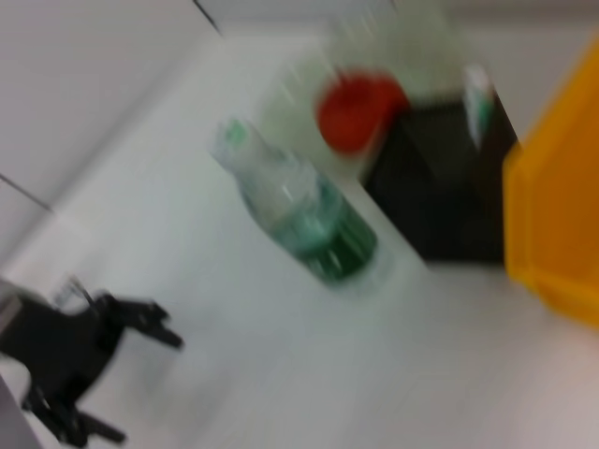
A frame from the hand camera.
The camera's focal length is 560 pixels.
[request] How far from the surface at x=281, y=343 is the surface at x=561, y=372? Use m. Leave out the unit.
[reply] 0.210
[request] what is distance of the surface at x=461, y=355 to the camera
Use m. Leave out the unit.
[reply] 0.369
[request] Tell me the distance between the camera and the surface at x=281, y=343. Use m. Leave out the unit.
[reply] 0.457
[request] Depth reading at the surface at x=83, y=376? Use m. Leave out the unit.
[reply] 0.417
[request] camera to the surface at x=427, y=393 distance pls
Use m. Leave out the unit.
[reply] 0.368
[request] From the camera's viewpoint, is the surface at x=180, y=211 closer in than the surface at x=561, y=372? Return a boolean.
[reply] False
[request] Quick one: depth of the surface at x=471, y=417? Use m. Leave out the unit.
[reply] 0.345
